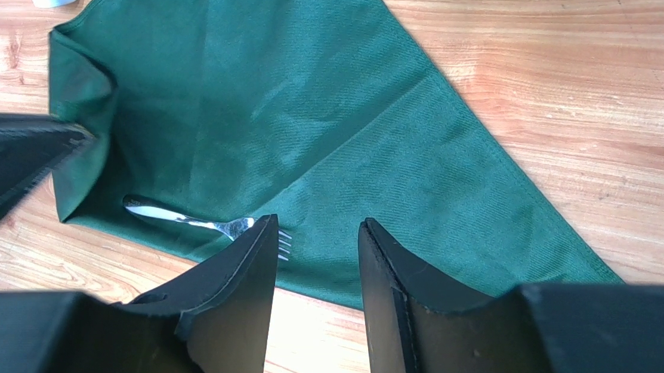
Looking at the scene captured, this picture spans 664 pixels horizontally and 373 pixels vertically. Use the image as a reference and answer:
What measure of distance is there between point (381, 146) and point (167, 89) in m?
0.186

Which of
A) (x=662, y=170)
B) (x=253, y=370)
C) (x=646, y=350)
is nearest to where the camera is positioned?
(x=646, y=350)

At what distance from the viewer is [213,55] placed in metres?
0.300

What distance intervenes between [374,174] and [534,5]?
0.142m

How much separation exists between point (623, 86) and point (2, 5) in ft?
1.781

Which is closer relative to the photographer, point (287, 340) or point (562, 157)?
point (562, 157)

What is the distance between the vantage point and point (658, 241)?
0.219 m

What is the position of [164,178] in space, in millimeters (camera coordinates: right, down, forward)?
(-139, -7, 314)

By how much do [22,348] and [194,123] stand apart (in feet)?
0.968

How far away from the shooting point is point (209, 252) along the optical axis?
0.301 meters

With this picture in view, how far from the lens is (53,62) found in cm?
35.1

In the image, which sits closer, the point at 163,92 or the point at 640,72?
the point at 640,72

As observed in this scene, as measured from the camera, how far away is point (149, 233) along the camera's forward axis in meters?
0.318

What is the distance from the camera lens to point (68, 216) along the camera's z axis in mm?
343

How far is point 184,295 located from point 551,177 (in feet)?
0.749

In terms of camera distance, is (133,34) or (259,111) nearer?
(259,111)

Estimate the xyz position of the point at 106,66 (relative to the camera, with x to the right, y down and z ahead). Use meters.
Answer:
(-0.203, -0.108, 0.334)

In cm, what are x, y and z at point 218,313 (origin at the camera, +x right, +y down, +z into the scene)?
(-2.0, 2.2, 6.6)

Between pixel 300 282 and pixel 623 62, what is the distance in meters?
0.242

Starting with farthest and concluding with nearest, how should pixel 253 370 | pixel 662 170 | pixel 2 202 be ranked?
pixel 662 170, pixel 2 202, pixel 253 370

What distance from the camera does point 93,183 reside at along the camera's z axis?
0.335m

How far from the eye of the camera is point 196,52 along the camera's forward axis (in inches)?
12.01

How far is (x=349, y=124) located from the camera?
26.8 centimetres
